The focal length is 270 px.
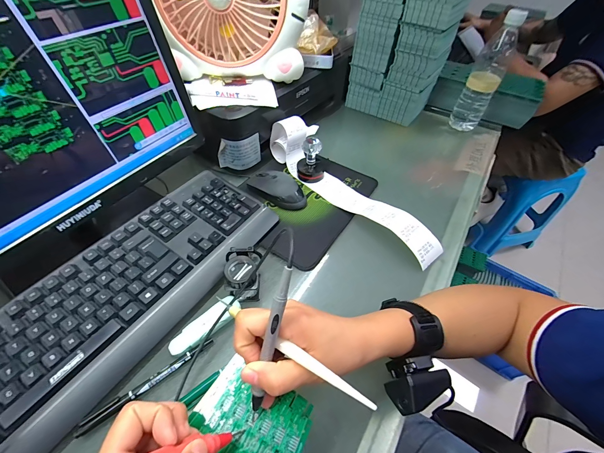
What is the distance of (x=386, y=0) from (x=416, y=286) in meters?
0.550

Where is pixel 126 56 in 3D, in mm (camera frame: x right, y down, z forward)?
(-219, -212, 334)

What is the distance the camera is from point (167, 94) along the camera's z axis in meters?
0.392

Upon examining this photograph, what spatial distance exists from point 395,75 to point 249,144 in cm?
38.1

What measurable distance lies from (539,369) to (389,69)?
23.68 inches

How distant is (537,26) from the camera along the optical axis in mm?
1034

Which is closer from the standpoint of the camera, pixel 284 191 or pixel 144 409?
pixel 144 409

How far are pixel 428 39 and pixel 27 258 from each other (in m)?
0.759

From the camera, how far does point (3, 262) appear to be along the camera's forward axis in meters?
0.335

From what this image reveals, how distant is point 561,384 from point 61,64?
0.592 m

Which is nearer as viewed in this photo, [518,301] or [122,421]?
[122,421]

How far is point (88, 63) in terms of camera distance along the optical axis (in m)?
0.306

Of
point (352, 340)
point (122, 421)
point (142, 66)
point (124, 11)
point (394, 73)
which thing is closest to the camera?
point (122, 421)

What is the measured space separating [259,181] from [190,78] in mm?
224

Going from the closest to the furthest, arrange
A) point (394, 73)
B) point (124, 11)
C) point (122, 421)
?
1. point (122, 421)
2. point (124, 11)
3. point (394, 73)

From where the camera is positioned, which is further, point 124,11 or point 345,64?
point 345,64

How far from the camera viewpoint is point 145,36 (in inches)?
13.57

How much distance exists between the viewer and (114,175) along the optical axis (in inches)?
14.57

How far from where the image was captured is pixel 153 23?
346 mm

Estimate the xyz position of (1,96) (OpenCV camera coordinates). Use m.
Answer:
(-0.291, -0.126, 0.260)

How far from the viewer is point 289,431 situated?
225 millimetres

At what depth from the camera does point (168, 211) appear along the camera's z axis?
1.311ft

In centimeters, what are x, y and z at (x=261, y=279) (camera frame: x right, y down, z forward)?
(-5.7, 7.4, 37.7)
